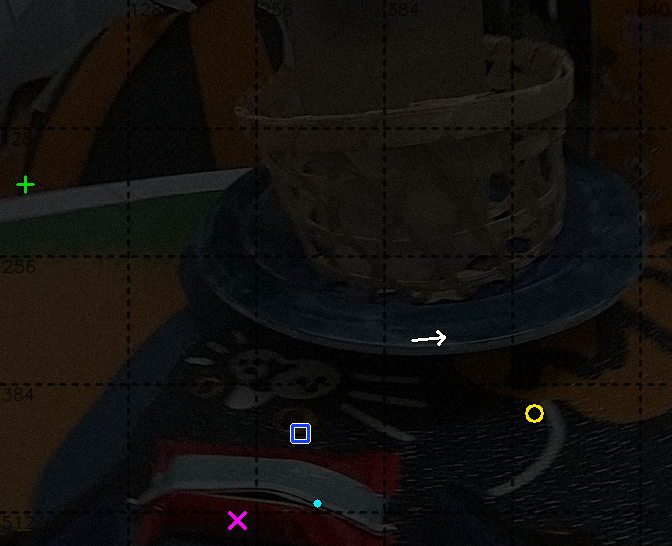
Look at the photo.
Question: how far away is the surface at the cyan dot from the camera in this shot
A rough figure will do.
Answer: 15 centimetres, roughly.

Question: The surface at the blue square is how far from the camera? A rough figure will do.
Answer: Around 19 centimetres.

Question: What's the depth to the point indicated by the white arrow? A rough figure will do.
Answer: It's roughly 18 centimetres from the lens.

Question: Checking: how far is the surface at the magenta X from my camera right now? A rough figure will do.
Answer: About 16 centimetres from the camera.

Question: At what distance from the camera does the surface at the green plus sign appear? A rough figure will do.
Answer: Roughly 60 centimetres from the viewpoint.

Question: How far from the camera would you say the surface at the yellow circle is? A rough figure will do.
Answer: The depth is 19 centimetres.

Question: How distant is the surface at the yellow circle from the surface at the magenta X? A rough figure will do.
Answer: Close to 9 centimetres.

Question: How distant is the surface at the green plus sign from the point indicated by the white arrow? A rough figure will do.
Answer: About 55 centimetres apart.

